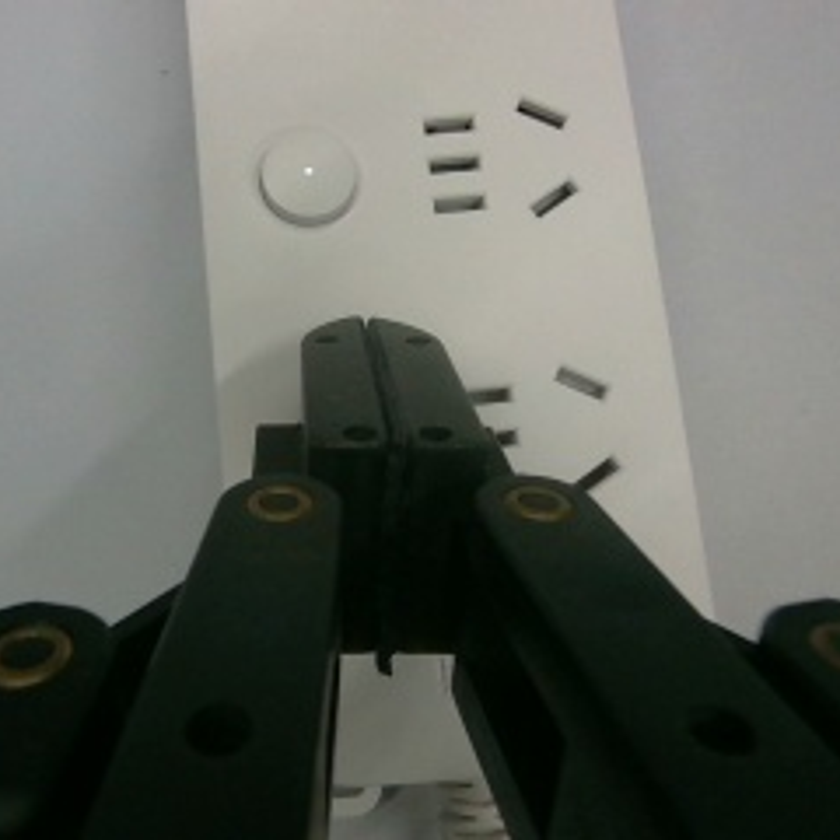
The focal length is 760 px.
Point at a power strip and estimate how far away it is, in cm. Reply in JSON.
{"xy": [421, 187], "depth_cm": 11.9}
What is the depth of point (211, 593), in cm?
6.3
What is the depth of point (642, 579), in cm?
6.5
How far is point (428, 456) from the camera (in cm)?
7.8
